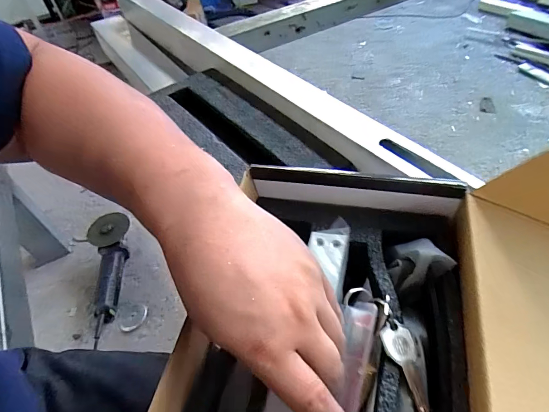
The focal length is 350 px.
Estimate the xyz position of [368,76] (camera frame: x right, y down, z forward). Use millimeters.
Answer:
(493, -670, 1762)

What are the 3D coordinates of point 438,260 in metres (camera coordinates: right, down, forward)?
(0.126, 0.042, 0.255)

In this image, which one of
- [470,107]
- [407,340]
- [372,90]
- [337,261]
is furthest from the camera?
[372,90]

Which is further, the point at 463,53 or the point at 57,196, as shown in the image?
the point at 463,53

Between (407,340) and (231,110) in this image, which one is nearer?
(407,340)

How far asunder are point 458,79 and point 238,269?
185.2 centimetres

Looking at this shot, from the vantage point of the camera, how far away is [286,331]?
7.38 inches

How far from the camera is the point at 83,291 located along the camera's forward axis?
1044 millimetres

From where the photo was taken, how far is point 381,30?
203.4 centimetres

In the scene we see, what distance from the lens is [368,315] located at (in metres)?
0.25

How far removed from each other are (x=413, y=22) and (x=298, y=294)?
93.06 inches

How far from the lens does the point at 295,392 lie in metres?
0.18

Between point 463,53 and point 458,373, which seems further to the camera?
point 463,53

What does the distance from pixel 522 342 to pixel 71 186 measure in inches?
57.12

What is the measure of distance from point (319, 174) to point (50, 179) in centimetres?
132.8

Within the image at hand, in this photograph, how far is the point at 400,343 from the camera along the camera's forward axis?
0.24m

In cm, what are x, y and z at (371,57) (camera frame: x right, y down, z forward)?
(51.7, -78.2, 178.6)

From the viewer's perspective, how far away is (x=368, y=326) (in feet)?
0.81

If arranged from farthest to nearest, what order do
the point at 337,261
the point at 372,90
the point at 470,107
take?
the point at 372,90, the point at 470,107, the point at 337,261

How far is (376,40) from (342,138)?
6.073ft

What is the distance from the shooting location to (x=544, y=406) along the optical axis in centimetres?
26.4

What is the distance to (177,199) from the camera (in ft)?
0.70
